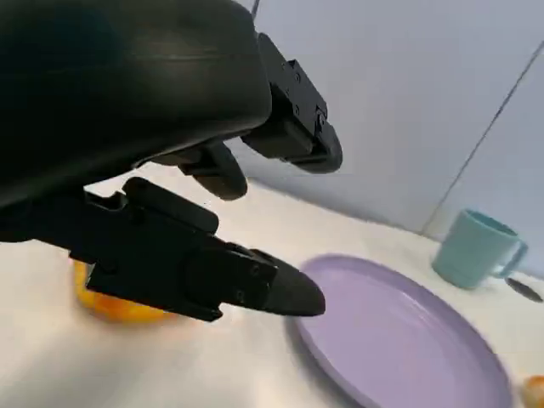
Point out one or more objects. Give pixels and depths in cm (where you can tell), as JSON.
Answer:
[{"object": "bun", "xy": [115, 301]}, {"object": "teal mug", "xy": [476, 248], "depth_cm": 42.0}, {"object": "plate", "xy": [399, 341], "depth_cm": 29.9}]

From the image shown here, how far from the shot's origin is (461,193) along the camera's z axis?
0.532 metres

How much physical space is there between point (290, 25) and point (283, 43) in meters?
0.024

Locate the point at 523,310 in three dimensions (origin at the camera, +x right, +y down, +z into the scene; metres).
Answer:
(0.322, 0.138, 0.433)

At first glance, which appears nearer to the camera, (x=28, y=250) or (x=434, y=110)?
(x=28, y=250)

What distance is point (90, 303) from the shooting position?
8.96 inches

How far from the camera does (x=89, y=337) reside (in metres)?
0.213

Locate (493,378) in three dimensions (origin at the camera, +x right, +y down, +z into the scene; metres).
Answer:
(0.180, 0.144, 0.274)

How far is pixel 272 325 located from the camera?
0.277m

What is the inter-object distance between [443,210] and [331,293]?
32.5 cm

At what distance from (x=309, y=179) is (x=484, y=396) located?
36.5 cm

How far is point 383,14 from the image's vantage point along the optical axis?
433mm

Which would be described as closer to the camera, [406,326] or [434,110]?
[406,326]

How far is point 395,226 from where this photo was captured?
56.8cm

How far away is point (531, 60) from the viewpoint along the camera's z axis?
1.441 feet

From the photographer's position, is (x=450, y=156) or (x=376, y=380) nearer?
(x=376, y=380)

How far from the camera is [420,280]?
43.0 centimetres
